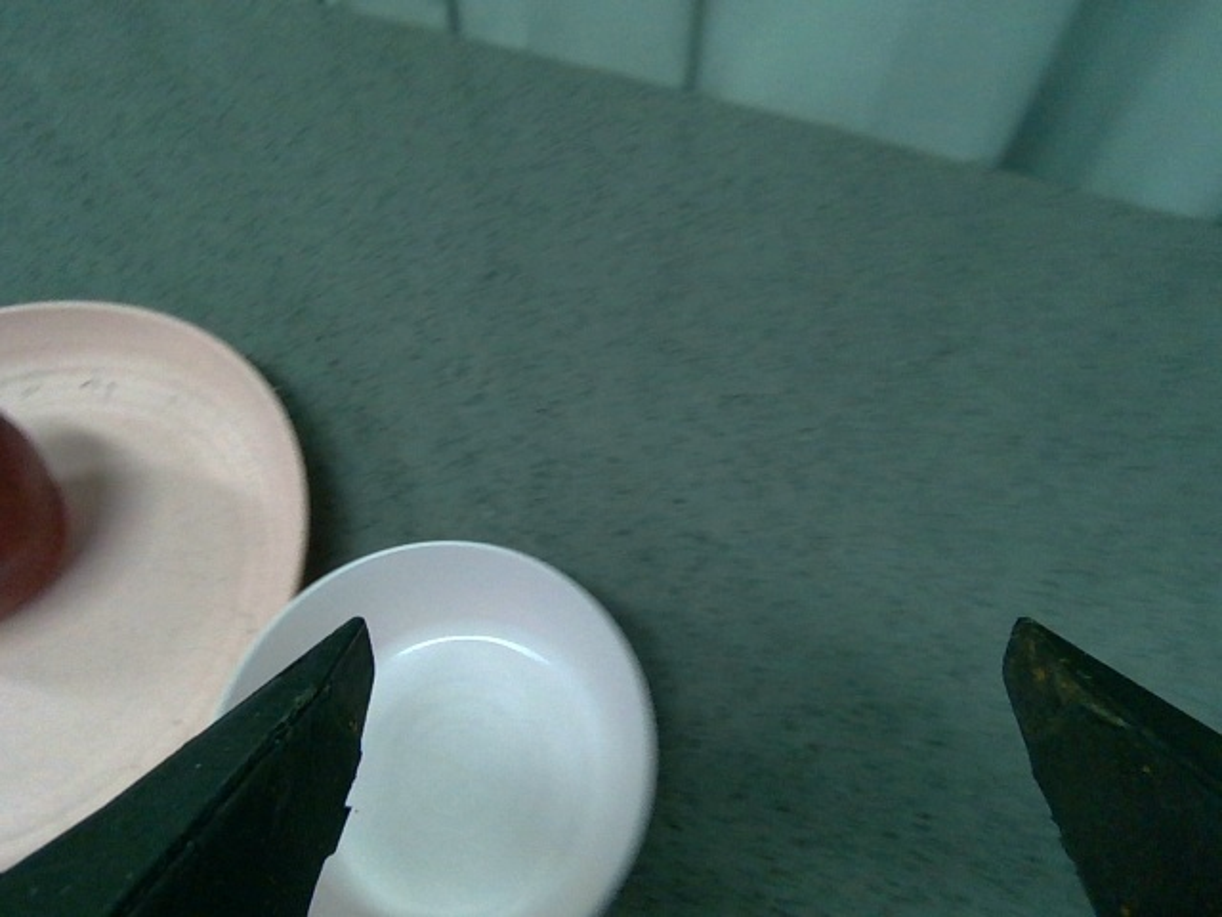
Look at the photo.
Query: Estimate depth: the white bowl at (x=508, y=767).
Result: 9.6 inches
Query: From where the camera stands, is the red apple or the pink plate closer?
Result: the red apple
